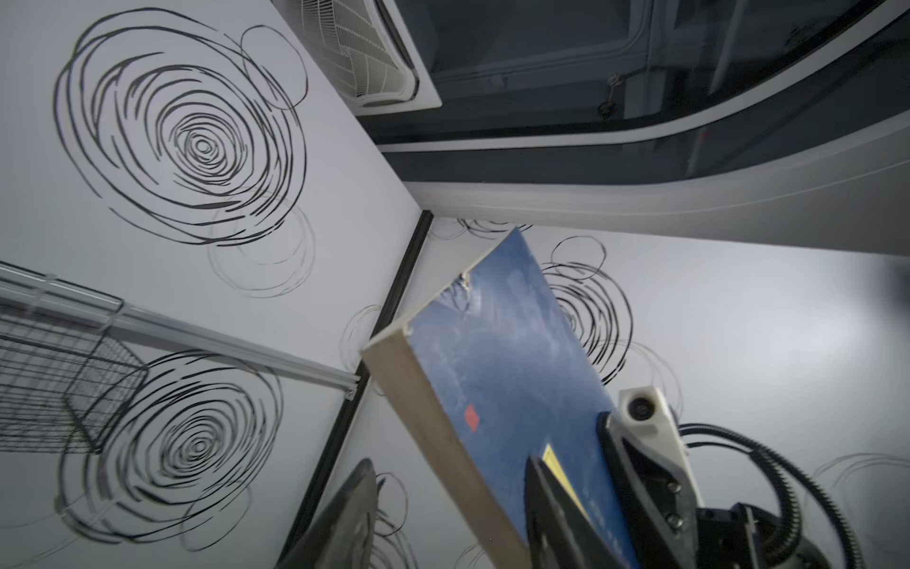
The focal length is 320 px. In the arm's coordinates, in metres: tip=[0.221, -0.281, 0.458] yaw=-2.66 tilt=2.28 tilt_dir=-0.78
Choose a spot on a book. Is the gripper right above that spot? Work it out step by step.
Book: pixel (503, 375)
Going straight down, the gripper lands at: (448, 473)
Gap right in the image ≈ 0.011 m
Gap up in the image ≈ 0.025 m
Image right, in the arm's axes = (cos(yaw), sin(yaw)) = (cos(-2.66), sin(-2.66)) = (-0.886, -0.463)
Image up, in the arm's axes = (-sin(yaw), cos(yaw)) = (0.463, -0.886)
Move = gap right × image right + gap up × image up = 0.011 × (-0.886, -0.463) + 0.025 × (0.463, -0.886) = (0.002, -0.027) m
New position = tip + move = (0.221, -0.281) + (0.002, -0.027) = (0.223, -0.308) m
Length of the move = √(0.002² + (-0.027)²) = 0.027 m
Lined up (within 0.02 m)? 0.027 ≥ 0.02, so no
